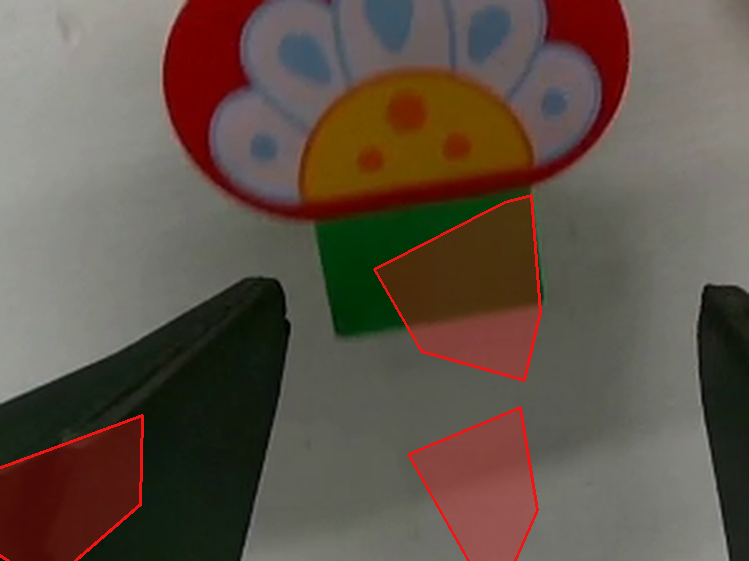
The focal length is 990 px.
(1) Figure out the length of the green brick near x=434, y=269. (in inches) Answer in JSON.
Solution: {"answer_in": 1.2}
